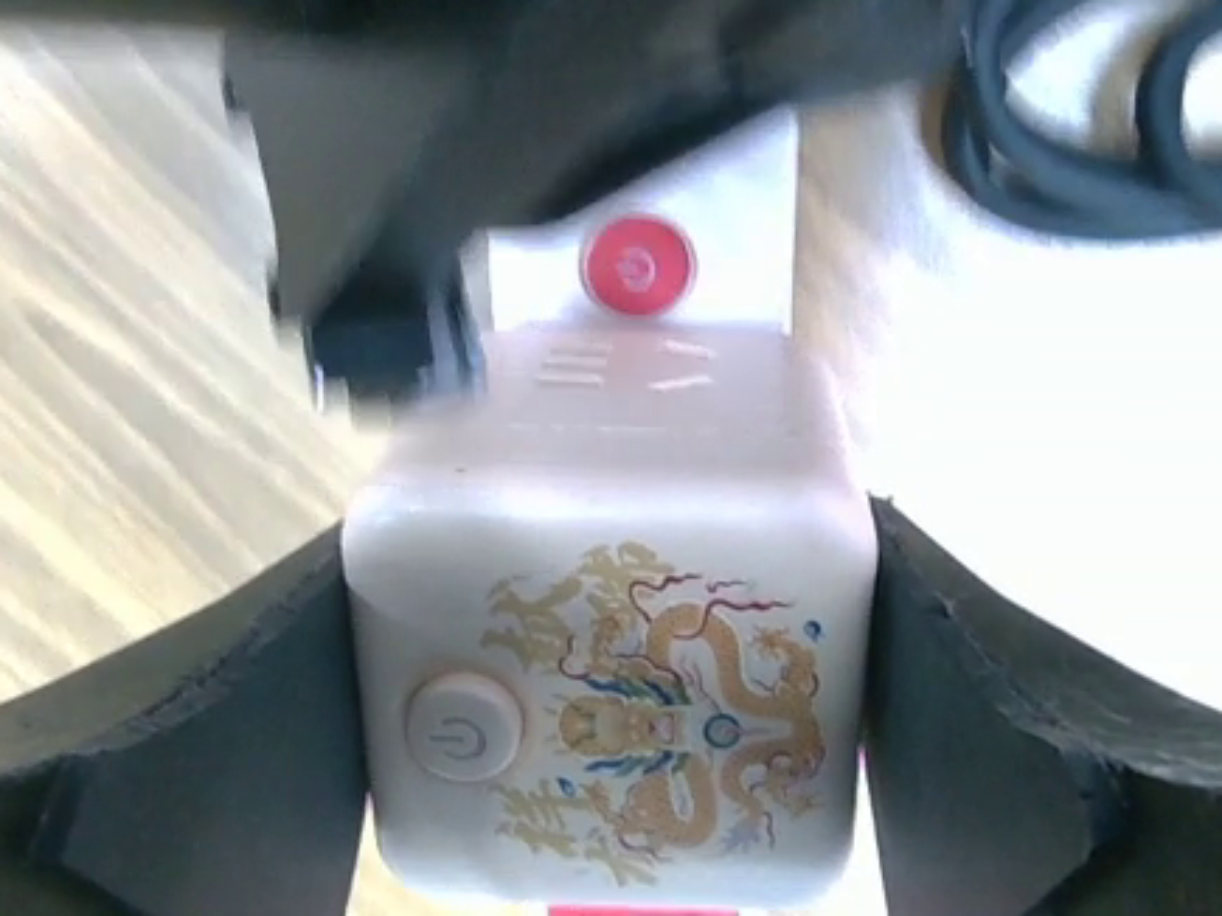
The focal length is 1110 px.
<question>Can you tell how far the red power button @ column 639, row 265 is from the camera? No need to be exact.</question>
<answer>6 inches</answer>
